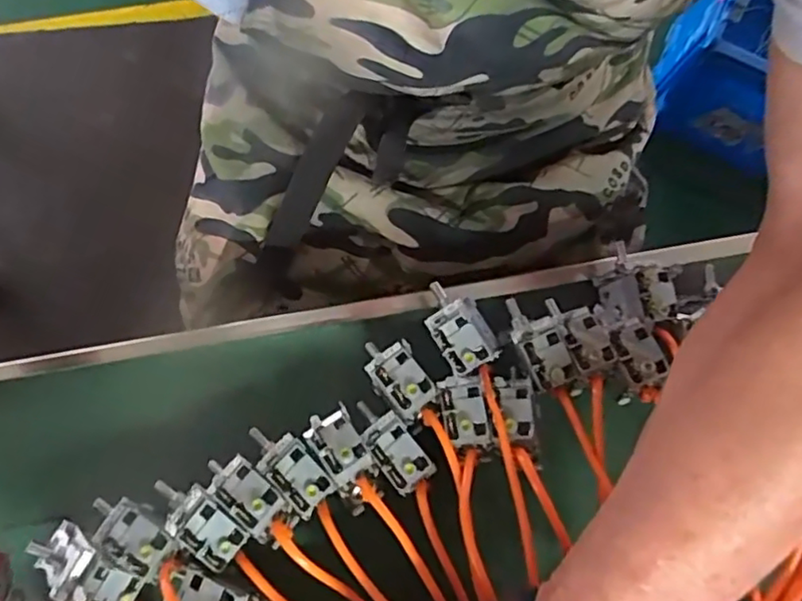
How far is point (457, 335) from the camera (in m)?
0.341
